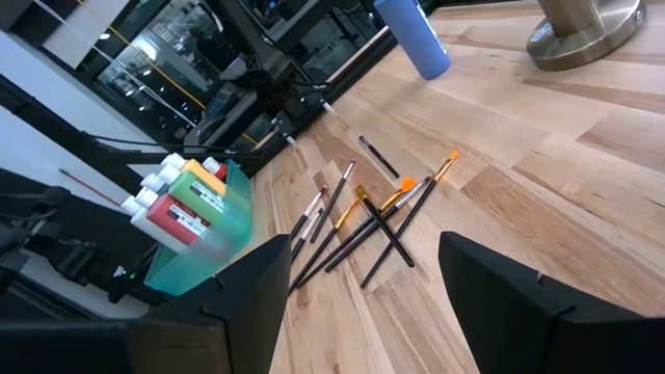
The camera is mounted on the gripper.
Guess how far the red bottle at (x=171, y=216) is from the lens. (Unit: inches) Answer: The red bottle at (x=171, y=216) sits about 19.9 in away.
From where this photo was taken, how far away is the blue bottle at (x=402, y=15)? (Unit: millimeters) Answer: The blue bottle at (x=402, y=15) sits about 448 mm away.
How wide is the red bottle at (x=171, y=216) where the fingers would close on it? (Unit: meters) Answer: 0.046 m wide.
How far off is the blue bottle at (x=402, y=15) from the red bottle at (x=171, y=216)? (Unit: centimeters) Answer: I'd say 43.9 cm.
